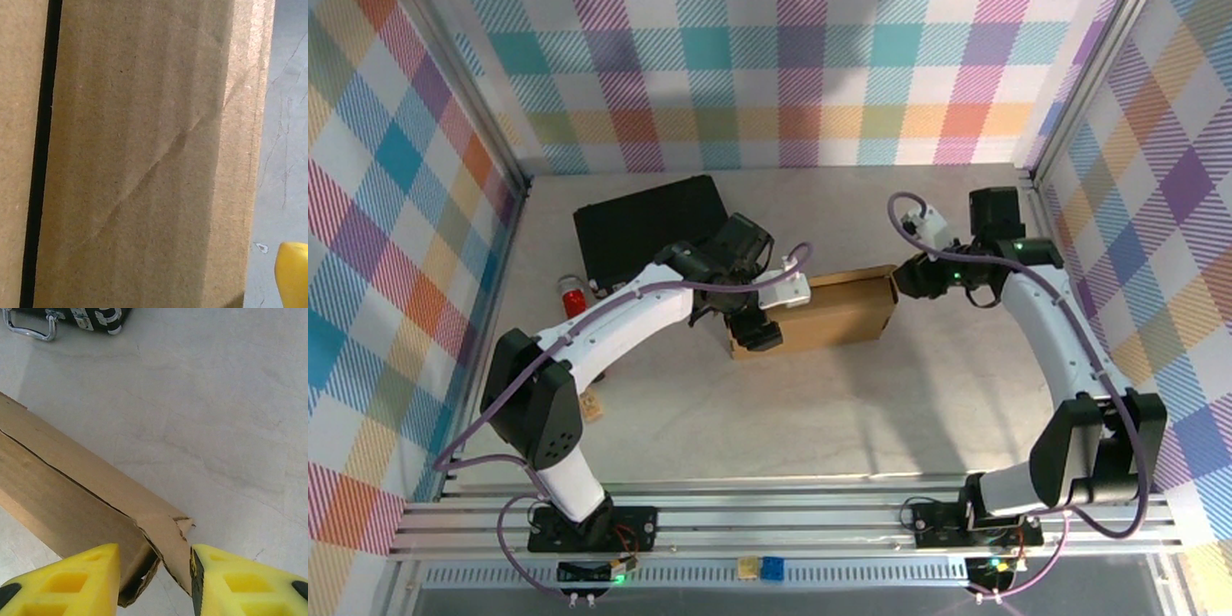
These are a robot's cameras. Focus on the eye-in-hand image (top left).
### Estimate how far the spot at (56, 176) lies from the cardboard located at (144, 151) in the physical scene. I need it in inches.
0.9 in.

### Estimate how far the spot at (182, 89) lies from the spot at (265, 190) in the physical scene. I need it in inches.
6.8 in.

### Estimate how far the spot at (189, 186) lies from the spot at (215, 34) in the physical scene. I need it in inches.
1.4 in.

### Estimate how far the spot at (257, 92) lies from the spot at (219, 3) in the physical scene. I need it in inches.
0.9 in.

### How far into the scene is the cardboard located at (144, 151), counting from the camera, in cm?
7.2 cm.

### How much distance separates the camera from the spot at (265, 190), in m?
0.220 m.

